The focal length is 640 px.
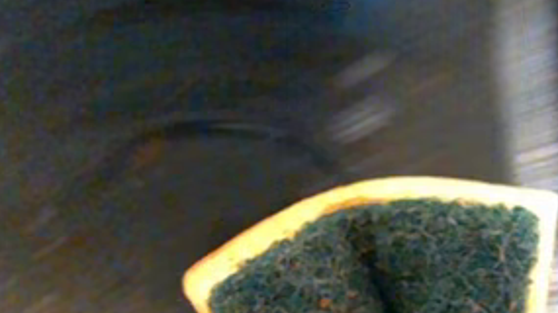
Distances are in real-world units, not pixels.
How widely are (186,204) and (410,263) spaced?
7.5 cm

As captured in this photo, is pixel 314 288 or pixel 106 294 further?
pixel 106 294

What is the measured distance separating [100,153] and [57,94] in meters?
0.019

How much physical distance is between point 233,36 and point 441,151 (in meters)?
0.065

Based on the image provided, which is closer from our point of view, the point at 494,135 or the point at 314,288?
the point at 314,288

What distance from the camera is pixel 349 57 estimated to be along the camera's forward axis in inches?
7.15

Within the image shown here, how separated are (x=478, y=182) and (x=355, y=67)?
0.157ft

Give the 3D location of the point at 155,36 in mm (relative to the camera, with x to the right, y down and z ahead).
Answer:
(-31, -32, 182)

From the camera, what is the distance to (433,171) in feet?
0.578

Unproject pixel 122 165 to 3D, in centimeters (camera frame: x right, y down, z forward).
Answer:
(-3.9, 0.3, 17.6)

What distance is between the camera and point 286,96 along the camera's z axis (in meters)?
0.179

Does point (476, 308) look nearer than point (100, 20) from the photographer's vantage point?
Yes

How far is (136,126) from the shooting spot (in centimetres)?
17.7

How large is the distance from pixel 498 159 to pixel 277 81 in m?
0.066

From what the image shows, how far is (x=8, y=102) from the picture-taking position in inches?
7.00

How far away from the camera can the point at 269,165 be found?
0.176 m

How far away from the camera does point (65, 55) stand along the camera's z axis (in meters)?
0.180

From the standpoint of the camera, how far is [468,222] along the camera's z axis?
116 mm

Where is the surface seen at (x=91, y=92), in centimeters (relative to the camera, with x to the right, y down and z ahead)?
(-4.7, -1.6, 17.9)

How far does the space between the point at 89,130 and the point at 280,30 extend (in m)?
0.057

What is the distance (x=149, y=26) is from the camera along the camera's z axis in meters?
0.182
